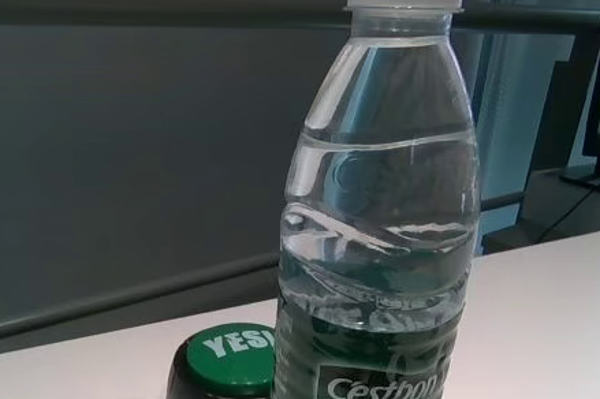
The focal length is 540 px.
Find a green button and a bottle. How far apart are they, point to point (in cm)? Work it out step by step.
Green button: pixel (230, 357), depth ≈ 28.9 cm
Bottle: pixel (379, 219), depth ≈ 14.8 cm
Offset across the image ≈ 7.5 cm
Depth offset = 28.9 − 14.8 = 14.1 cm
Total distance = √(offset across the image² + depth offset²) = √(7.5² + 14.1²) = 16.0 cm
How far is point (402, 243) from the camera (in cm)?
14.9
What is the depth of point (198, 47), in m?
0.765
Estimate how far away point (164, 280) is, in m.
0.790
